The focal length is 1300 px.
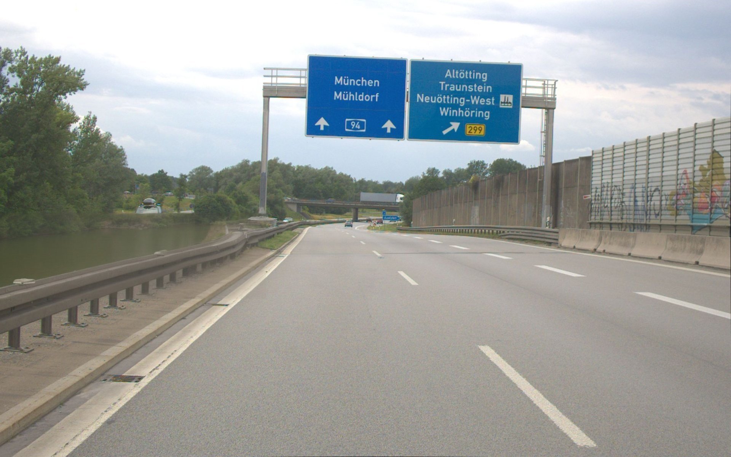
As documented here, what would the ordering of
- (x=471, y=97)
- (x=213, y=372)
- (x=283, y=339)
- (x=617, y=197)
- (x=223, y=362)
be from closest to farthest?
(x=213, y=372), (x=223, y=362), (x=283, y=339), (x=617, y=197), (x=471, y=97)

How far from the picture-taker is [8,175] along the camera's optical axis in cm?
7647

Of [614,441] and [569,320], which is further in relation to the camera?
[569,320]

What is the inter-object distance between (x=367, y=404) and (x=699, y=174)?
111ft

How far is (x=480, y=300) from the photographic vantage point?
73.9 feet

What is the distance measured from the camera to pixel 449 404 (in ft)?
34.1

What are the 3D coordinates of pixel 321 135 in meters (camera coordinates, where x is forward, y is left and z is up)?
(68.37, 2.19, 4.61)

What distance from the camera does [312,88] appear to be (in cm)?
6894

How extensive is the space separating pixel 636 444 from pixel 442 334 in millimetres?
7668

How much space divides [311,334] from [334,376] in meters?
3.96

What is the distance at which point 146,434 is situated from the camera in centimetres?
890

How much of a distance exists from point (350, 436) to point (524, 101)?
60.9 metres

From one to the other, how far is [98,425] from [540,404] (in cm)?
349

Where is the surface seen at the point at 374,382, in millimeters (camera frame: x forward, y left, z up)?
(11706, -106, -1412)

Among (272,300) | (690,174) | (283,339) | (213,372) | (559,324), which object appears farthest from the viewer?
(690,174)

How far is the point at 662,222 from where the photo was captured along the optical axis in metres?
46.7

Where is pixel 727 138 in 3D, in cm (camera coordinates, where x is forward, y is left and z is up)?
(3925, -1096, 254)

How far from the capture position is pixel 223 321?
1786 cm

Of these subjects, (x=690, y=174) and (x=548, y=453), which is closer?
(x=548, y=453)

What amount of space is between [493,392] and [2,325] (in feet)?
13.4

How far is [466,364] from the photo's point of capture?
1312 centimetres

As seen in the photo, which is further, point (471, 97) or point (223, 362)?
point (471, 97)

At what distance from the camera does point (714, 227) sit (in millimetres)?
40337
